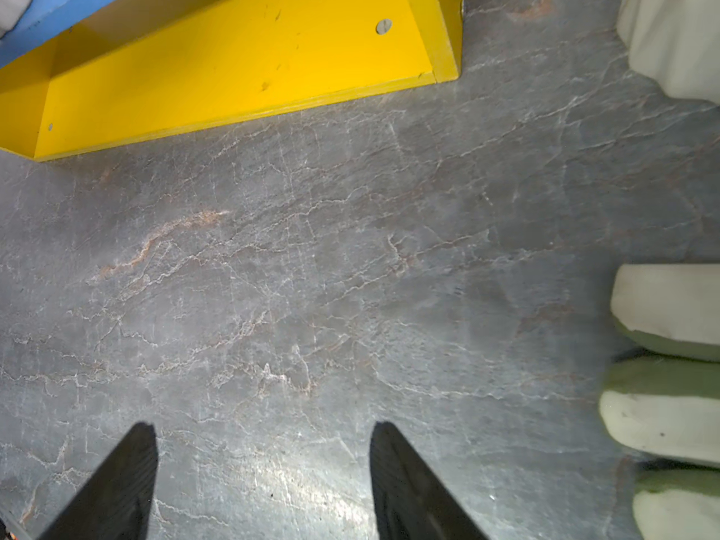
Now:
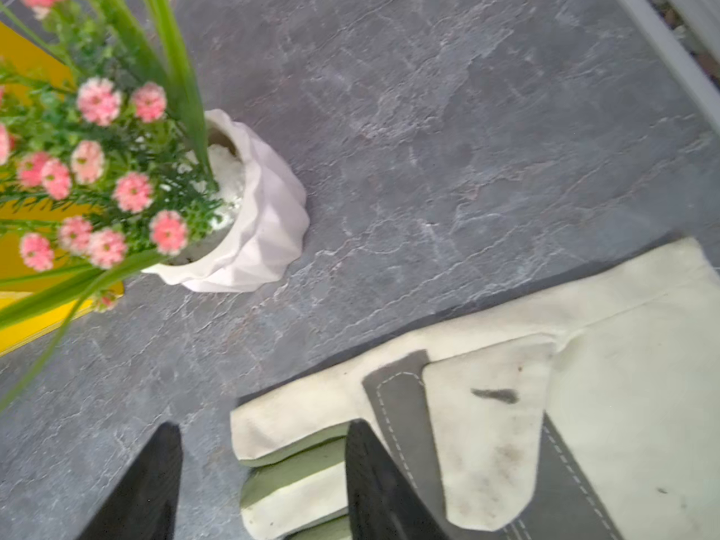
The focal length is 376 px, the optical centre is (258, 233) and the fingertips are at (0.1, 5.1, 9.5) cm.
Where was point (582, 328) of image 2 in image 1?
out of view
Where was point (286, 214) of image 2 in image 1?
out of view
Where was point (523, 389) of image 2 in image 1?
out of view
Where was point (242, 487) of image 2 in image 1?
[603, 366]
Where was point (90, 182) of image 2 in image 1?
out of view
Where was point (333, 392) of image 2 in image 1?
out of view
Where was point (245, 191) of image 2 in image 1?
out of view
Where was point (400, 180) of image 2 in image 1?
out of view
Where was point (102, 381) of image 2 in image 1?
[389, 174]
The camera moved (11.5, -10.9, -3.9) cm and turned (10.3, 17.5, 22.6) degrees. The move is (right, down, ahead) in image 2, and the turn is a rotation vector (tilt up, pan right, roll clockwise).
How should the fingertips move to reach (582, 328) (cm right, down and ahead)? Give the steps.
Match in image 1: out of view, so can't triangulate
Depth ≈ 17.6 cm
Right of the camera ≈ 15.1 cm
Down from the camera ≈ 4.2 cm
Offset = (right, down, depth) - fingertips = (15.1, 4.2, 17.6) - (0.1, 5.1, 9.5) = (15.0, -0.9, 8.1) cm
Would the fingertips close on that exact spot? no
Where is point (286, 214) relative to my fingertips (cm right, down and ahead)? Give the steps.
Match in image 1: out of view, so can't triangulate
Depth ≈ 20.2 cm
Right of the camera = (x - centre x) × depth / focal length = (286 - 258) × 20.2 / 376 = 1.5 cm
Down from the camera = (y - centre y) × depth / focal length = (214 - 233) × 20.2 / 376 = -1.0 cm
Offset = (right, down, depth) - fingertips = (1.5, -1.0, 20.2) - (0.1, 5.1, 9.5) = (1.4, -6.1, 10.7) cm
Would the fingertips close on that exact spot? no
